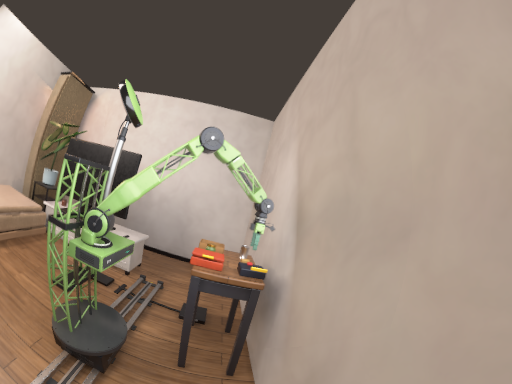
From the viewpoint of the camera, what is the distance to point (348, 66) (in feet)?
2.884

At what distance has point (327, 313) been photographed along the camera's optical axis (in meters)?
0.592

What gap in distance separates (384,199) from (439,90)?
359 millimetres

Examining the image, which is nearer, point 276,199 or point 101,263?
point 101,263

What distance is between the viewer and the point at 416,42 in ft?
1.215

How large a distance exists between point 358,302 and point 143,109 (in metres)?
3.919

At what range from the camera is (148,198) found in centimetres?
299.0

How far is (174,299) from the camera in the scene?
1.772 meters

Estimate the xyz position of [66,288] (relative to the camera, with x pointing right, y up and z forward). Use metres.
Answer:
(-0.899, -0.458, 0.557)

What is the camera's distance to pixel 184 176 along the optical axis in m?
3.097

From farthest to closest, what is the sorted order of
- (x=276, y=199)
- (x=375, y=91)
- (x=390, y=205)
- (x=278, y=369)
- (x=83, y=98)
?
1. (x=83, y=98)
2. (x=276, y=199)
3. (x=278, y=369)
4. (x=375, y=91)
5. (x=390, y=205)

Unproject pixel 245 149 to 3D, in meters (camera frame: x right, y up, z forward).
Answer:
(-0.175, 0.706, 3.260)

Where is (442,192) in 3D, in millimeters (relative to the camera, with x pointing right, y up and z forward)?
(411, -1, 303)

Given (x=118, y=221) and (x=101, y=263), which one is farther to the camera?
(x=118, y=221)

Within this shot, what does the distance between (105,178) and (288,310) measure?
3.933ft

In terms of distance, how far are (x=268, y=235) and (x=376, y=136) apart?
4.377 feet

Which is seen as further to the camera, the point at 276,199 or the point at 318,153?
the point at 276,199

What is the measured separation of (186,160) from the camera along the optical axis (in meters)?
3.111

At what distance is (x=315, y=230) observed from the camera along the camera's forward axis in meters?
0.903

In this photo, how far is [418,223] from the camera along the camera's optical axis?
1.173 feet

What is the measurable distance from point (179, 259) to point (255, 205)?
248.4 cm

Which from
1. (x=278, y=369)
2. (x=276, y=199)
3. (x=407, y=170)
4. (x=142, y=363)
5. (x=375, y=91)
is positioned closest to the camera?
(x=407, y=170)

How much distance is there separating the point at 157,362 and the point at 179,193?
2548mm
